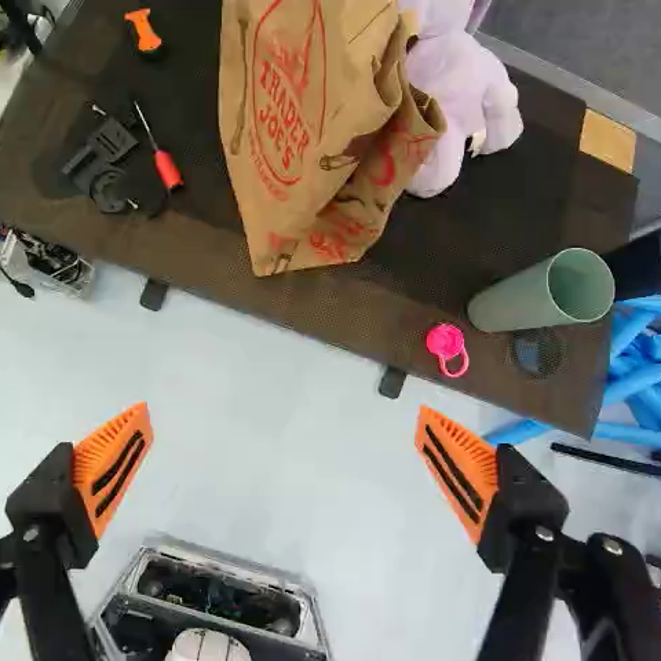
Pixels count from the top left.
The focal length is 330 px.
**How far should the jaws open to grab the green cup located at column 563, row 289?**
7.6 cm

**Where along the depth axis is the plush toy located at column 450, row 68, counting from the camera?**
45.1 cm

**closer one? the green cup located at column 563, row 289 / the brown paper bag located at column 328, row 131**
the brown paper bag

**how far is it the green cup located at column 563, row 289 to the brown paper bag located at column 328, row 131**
40.2 cm

